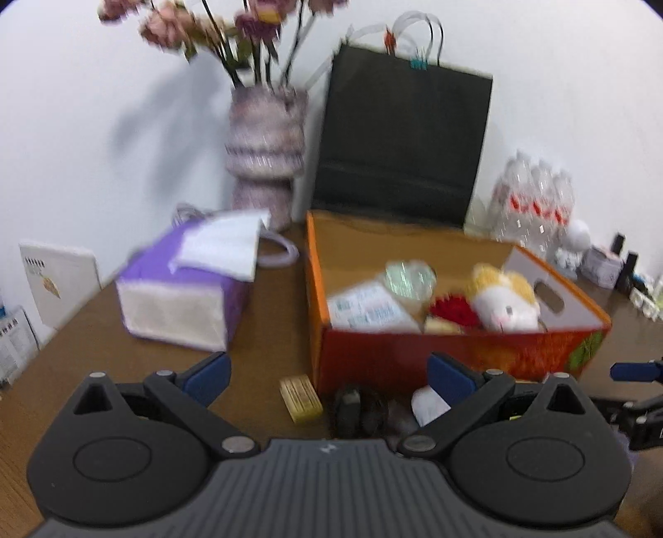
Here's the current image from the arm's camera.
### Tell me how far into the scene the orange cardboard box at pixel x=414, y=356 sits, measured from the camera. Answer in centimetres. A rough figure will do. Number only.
21

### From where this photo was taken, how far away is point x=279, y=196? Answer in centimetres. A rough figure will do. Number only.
50

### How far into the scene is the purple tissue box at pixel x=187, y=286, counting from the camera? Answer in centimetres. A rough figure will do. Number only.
22

